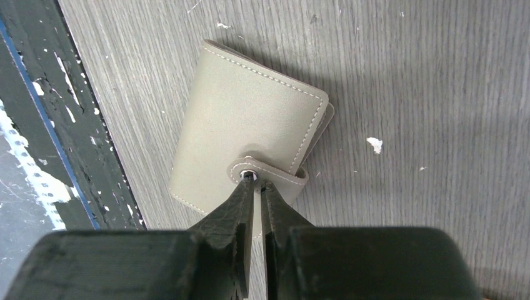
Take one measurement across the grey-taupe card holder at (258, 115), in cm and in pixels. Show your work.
Real size: about 7.2 cm
Edges: (185, 118), (301, 163)
Apparent size = sqrt((301 - 185)^2 + (163 - 118)^2) = 124 px
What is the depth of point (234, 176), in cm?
14.9
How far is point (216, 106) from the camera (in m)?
0.145
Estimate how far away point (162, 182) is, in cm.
21.1
